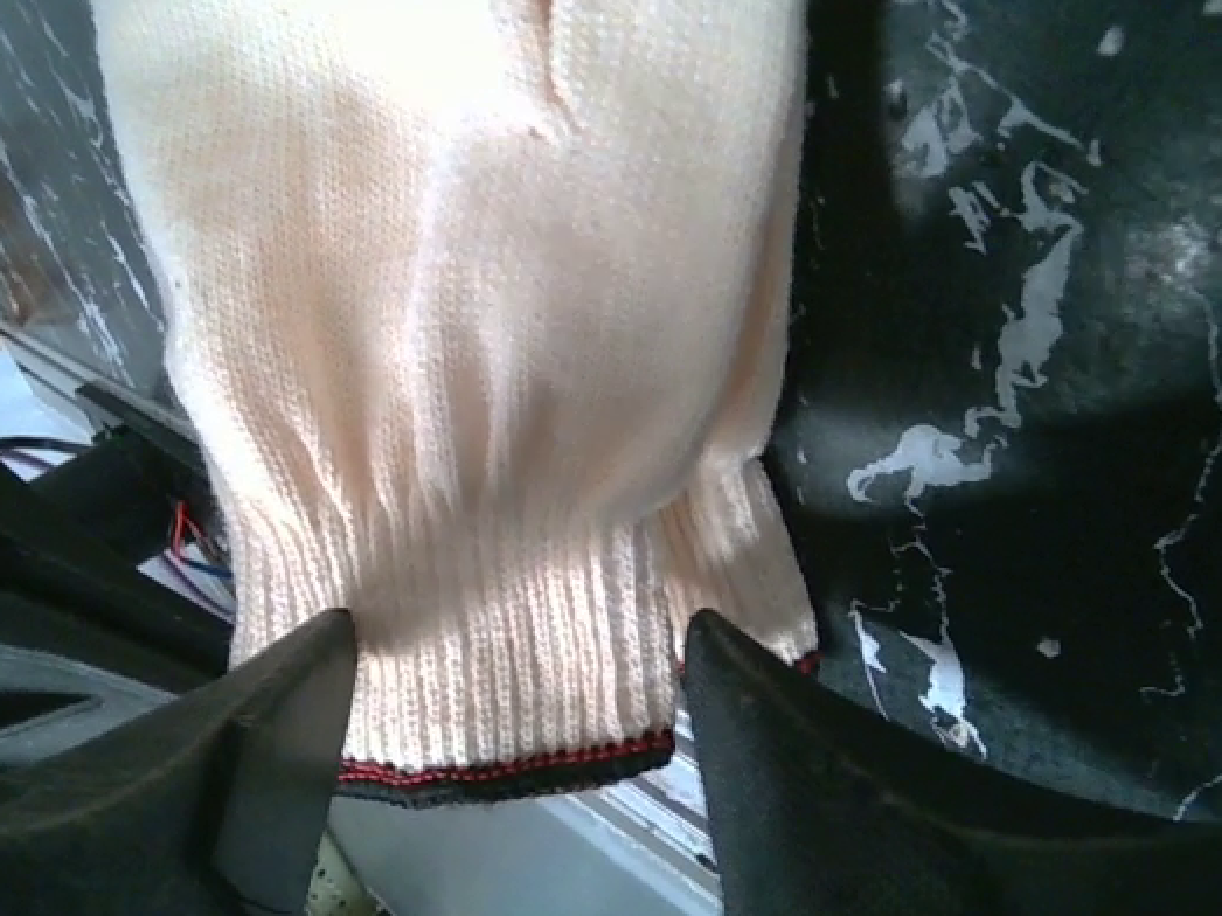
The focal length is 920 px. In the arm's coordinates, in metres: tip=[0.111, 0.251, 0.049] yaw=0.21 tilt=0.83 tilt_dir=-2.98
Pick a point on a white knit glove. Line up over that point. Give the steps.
White knit glove: pixel (466, 185)
Spot straight below the gripper: (521, 630)
Gap right in the image: about -0.025 m
Gap up in the image: about 0.062 m
Image right, in the arm's axes = (cos(yaw), sin(yaw)) = (cos(0.21), sin(0.21)) = (0.978, 0.208)
Image up, in the arm's axes = (-sin(yaw), cos(yaw)) = (-0.208, 0.978)
Move = gap right * image right + gap up * image up = -0.025 * (0.978, 0.208) + 0.062 * (-0.208, 0.978) = (-0.037, 0.055) m
Target = tip + move = (0.111, 0.251) + (-0.037, 0.055) = (0.074, 0.306) m
Length of the move = sqrt((-0.037)^2 + 0.055^2) = 0.066 m
Already lined up (within 0.02 m)? 0.066 >= 0.02, so no
